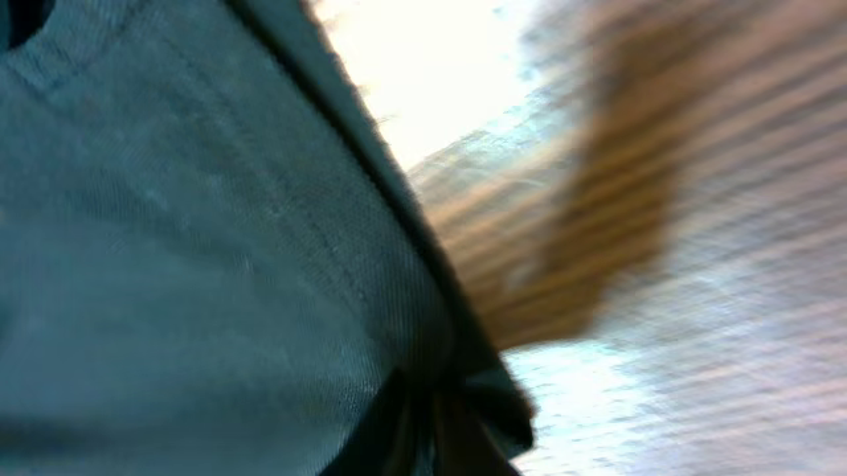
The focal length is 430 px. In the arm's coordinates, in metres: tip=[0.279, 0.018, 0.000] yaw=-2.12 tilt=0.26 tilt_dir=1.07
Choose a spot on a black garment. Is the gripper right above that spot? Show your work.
Black garment: pixel (242, 336)
Where the gripper would land: (427, 369)
Gap right in the image: about -0.050 m
Gap up in the image: about -0.001 m
Image right, in the arm's axes = (cos(yaw), sin(yaw)) = (cos(-2.12), sin(-2.12)) = (-0.522, -0.853)
Image up, in the arm's axes = (-sin(yaw), cos(yaw)) = (0.853, -0.522)
Move = gap right * image right + gap up * image up = -0.050 * (-0.522, -0.853) + (-0.001) * (0.853, -0.522) = (0.025, 0.043) m
Goal = tip + move = (0.279, 0.018) + (0.025, 0.043) = (0.304, 0.061) m
Distance to move = sqrt(0.025^2 + 0.043^2) = 0.050 m
Lined up (within 0.02 m)? 0.050 >= 0.02, so no
